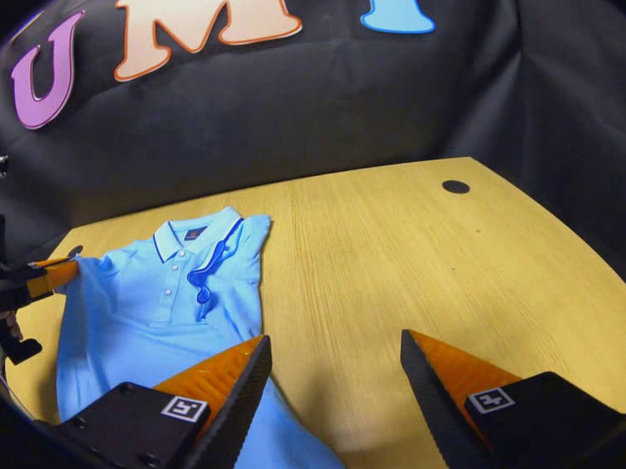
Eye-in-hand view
Operator: For this image, determine the depth of the spot at pixel 110,288.
Robot: Roughly 332 millimeters.
Operator: Can you tell how far the spot at pixel 300,303 is from the camera?
Robot: Roughly 287 millimeters.
Operator: What's the z-distance of the spot at pixel 259,183 from the camera?
Robot: Roughly 540 millimeters.
Operator: Taking 300 millimeters as the threshold, is the spot at pixel 425,122 beyond it from the camera? Write 1 for yes and 0 for no.
Robot: 1
